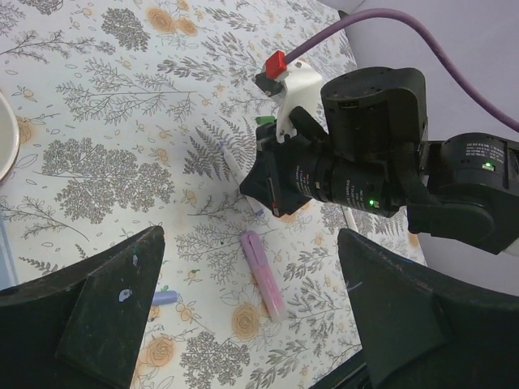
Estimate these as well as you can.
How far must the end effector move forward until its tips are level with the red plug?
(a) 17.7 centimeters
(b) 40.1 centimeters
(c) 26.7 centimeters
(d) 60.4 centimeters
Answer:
a
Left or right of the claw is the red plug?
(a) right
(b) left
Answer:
a
